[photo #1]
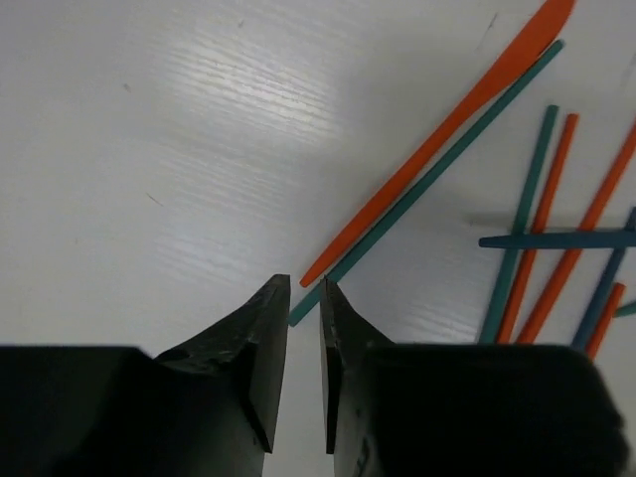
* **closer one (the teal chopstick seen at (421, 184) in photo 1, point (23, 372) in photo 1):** point (23, 372) in photo 1
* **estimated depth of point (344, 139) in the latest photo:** 18.9 cm
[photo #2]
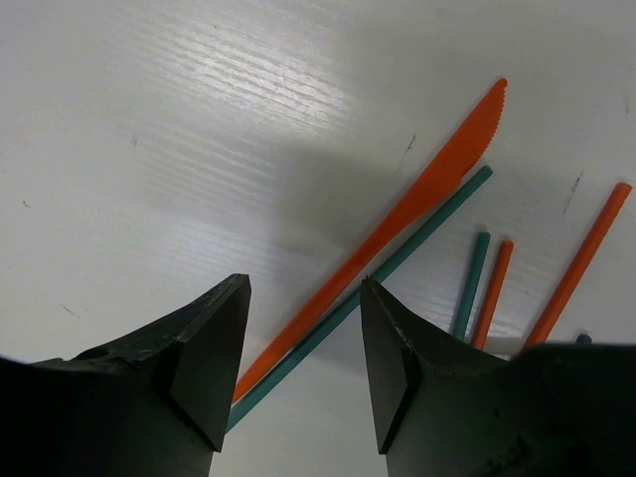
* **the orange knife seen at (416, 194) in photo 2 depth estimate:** 15.3 cm
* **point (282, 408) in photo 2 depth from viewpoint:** 20.4 cm
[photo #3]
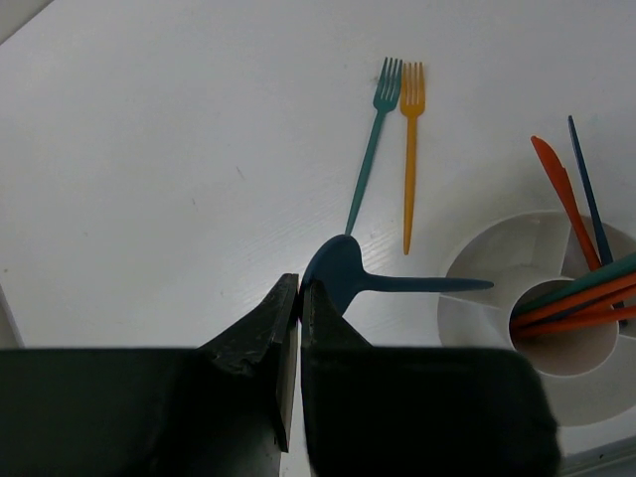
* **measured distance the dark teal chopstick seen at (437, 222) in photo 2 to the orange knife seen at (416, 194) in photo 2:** 1.4 cm
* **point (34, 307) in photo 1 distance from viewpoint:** 23.9 cm
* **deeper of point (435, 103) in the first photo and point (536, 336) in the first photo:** point (536, 336) in the first photo
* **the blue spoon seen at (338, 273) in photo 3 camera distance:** 15.8 cm
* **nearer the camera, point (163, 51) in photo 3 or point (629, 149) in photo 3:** point (629, 149) in photo 3
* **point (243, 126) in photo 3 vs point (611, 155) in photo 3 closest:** point (611, 155) in photo 3
